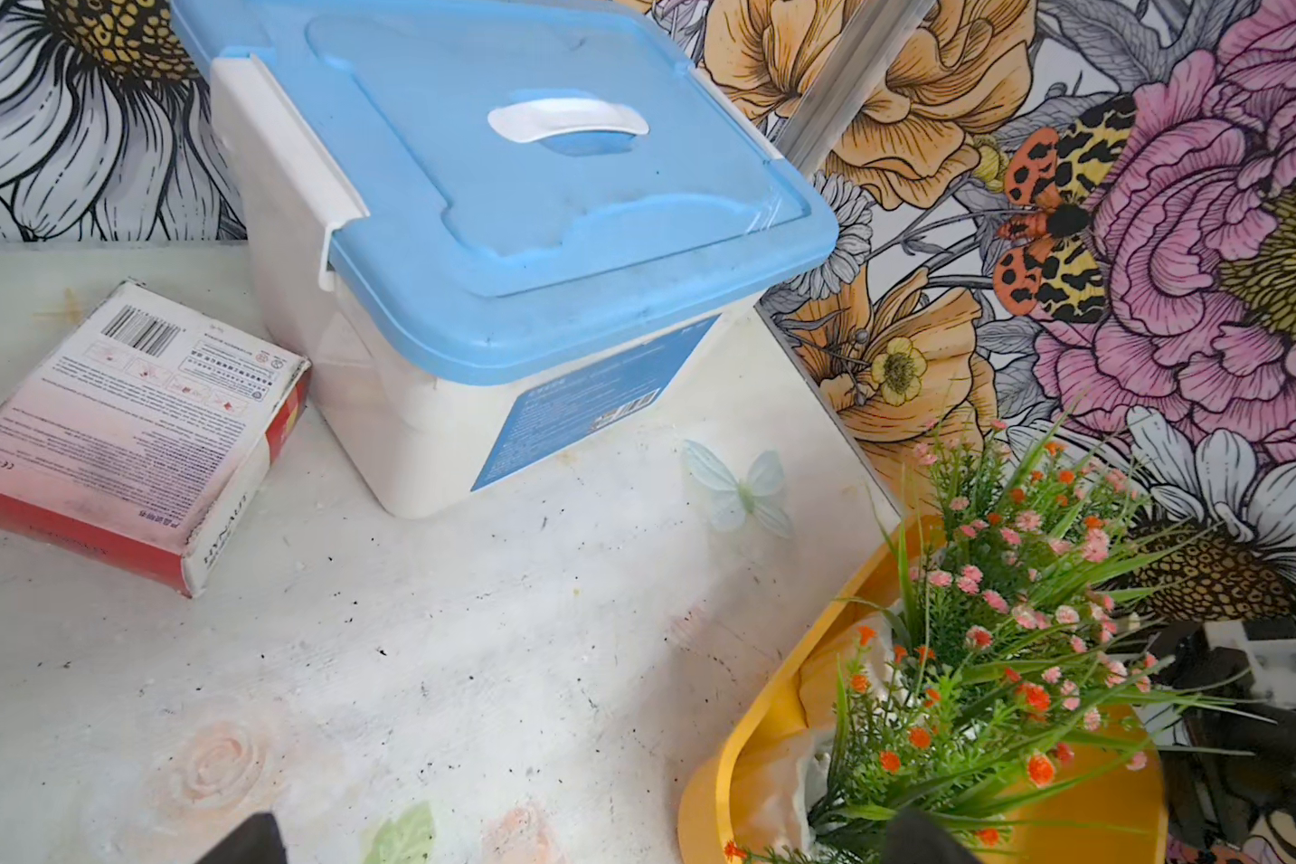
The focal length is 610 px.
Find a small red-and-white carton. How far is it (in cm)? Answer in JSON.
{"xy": [119, 460], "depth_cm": 28.9}
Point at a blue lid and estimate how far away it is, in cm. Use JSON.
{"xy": [578, 199], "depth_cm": 30.1}
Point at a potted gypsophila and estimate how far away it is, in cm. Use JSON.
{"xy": [988, 678], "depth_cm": 27.2}
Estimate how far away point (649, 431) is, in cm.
50.6
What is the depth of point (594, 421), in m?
0.426
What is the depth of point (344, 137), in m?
0.256
